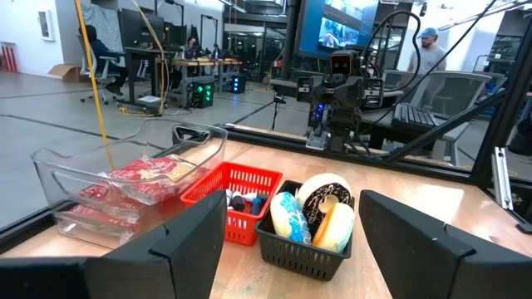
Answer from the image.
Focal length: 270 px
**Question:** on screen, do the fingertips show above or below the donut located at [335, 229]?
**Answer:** above

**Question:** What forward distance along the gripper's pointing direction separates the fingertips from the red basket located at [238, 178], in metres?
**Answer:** 0.343 metres

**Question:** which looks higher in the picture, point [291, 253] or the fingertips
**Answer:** the fingertips

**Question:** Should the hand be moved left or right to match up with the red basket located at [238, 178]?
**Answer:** left

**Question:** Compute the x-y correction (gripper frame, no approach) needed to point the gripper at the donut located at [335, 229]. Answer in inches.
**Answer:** right by 2.6 inches, down by 5.3 inches

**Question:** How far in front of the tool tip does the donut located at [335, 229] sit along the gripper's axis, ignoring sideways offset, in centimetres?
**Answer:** 16.4 centimetres

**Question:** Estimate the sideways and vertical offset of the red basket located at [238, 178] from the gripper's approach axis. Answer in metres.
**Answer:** left by 0.064 metres, down by 0.154 metres

